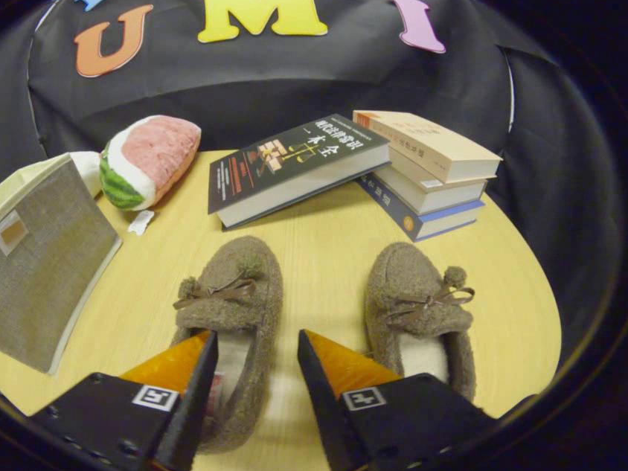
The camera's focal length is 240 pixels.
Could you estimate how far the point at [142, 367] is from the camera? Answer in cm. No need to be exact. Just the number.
7
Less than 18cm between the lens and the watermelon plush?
no
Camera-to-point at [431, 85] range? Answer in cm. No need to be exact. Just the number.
53
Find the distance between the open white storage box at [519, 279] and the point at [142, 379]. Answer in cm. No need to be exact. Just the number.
not found
